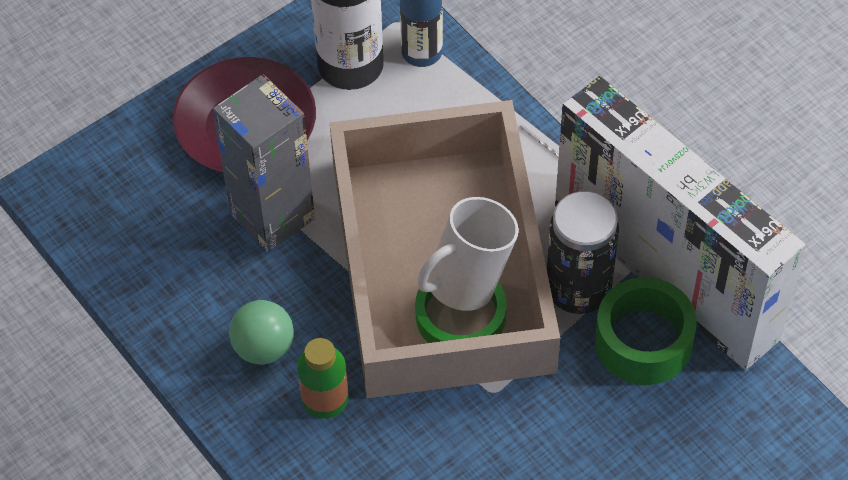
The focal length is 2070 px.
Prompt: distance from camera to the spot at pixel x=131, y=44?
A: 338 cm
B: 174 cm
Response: A: 338 cm

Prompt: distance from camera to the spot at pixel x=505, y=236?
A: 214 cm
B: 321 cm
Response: A: 214 cm

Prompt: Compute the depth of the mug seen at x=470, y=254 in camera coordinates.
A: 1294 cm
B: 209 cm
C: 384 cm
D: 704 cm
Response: B: 209 cm

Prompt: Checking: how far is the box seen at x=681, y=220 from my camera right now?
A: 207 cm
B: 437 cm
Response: A: 207 cm

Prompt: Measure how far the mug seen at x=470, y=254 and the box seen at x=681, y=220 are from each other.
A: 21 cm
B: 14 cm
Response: A: 21 cm

